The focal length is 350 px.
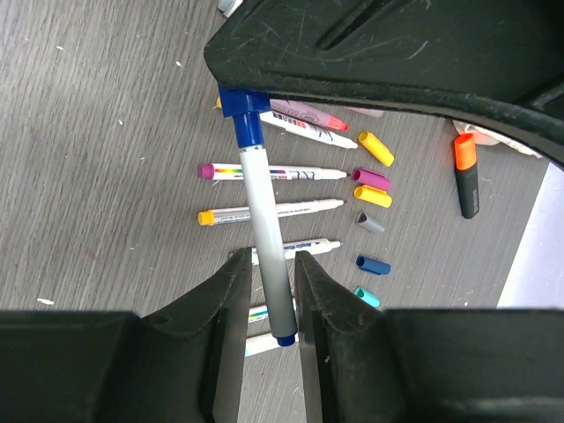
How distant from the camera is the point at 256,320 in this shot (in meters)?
0.284

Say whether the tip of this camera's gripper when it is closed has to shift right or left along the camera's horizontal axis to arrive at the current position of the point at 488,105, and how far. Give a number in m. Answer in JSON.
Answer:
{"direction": "right", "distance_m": 0.046}

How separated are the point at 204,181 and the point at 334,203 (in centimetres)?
11.6

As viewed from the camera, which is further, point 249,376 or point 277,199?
point 249,376

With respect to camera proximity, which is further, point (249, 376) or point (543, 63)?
point (249, 376)

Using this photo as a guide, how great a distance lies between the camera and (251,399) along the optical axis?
0.991 ft

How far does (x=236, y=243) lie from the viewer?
25.8cm

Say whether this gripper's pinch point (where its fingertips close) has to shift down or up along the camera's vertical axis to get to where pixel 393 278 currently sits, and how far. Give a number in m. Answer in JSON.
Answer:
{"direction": "down", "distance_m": 0.051}

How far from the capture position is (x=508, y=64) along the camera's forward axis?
0.072 metres

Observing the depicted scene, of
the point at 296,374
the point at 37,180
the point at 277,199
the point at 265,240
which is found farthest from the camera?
the point at 296,374

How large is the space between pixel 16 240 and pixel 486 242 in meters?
0.526

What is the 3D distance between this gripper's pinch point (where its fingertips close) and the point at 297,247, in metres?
0.133

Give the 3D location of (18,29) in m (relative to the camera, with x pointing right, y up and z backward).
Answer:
(-0.124, 0.089, -0.164)

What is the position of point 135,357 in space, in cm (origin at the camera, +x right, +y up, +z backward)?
(-1.6, -1.6, -3.8)

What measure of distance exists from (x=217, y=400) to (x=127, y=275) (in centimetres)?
17.1

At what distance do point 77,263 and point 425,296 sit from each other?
14.86 inches

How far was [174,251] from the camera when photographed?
233 mm

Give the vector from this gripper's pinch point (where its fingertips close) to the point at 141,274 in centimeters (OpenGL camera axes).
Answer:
(-8.6, -2.1, -7.5)

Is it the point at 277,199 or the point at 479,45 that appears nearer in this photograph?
the point at 479,45

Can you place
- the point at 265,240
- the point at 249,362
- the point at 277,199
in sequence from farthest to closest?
1. the point at 249,362
2. the point at 277,199
3. the point at 265,240

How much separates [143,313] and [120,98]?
13.7 cm

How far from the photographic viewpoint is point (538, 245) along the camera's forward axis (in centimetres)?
54.5

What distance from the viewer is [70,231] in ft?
0.643

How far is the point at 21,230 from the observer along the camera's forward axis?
0.183m

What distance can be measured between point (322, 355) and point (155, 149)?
183mm

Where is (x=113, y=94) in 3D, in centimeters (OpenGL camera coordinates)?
(-9.2, 6.8, -19.2)

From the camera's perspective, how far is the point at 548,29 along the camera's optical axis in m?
0.068
